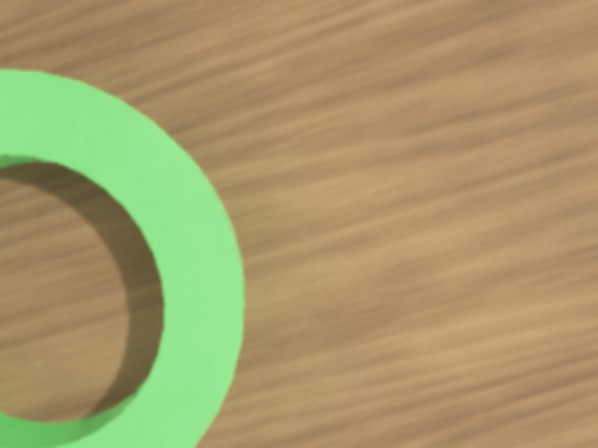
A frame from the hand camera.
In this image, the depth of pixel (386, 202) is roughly 19.6 centimeters.
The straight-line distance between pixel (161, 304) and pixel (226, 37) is 7.4 centimeters.
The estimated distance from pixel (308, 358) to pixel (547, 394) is 6.9 centimeters.
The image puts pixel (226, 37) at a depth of 19.3 centimeters.
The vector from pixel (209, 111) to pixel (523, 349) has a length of 11.0 centimeters.
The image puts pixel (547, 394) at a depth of 20.0 centimeters.
